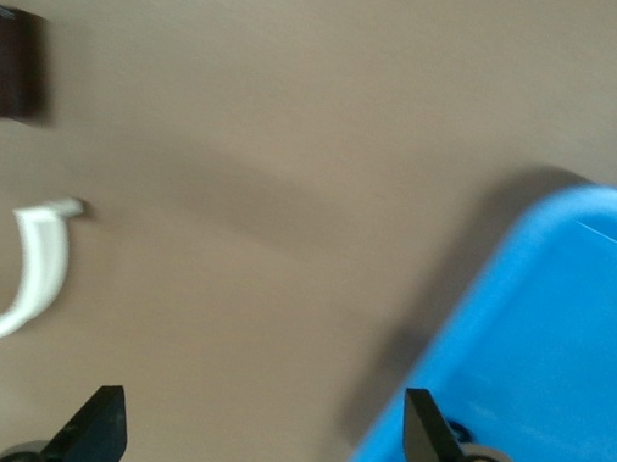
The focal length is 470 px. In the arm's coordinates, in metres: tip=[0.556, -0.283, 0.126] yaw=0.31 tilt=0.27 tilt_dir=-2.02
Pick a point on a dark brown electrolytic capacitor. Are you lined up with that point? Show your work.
Dark brown electrolytic capacitor: pixel (1, 33)
Where the gripper would land: (317, 275)
Error right in the image: about -0.173 m
Error up in the image: about 0.145 m
Image right, in the arm's axes = (cos(yaw), sin(yaw)) = (cos(0.31), sin(0.31)) = (0.952, 0.305)
Image up, in the arm's axes = (-sin(yaw), cos(yaw)) = (-0.305, 0.952)
Move = error right * image right + error up * image up = -0.173 * (0.952, 0.305) + 0.145 * (-0.305, 0.952) = (-0.209, 0.085) m
New position = tip + move = (0.556, -0.283) + (-0.209, 0.085) = (0.347, -0.198) m
Length of the move = sqrt((-0.209)^2 + 0.085^2) = 0.226 m
Lined up (within 0.02 m)? 0.226 >= 0.02, so no
